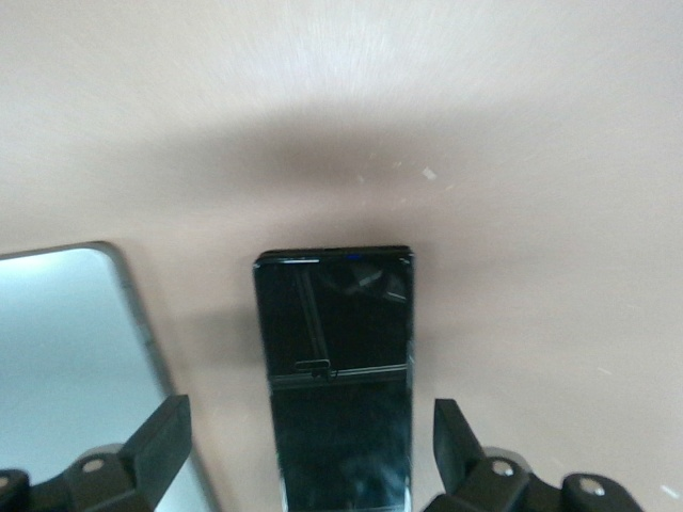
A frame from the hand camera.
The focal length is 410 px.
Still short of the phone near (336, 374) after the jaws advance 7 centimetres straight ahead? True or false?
false
